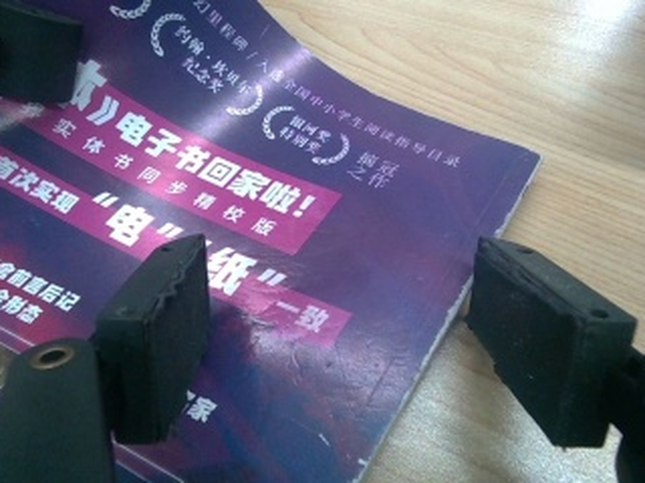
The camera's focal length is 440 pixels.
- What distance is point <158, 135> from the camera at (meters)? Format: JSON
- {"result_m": 0.134}
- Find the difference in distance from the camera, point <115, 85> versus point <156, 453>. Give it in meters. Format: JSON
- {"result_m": 0.056}
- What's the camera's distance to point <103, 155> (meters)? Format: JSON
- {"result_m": 0.130}
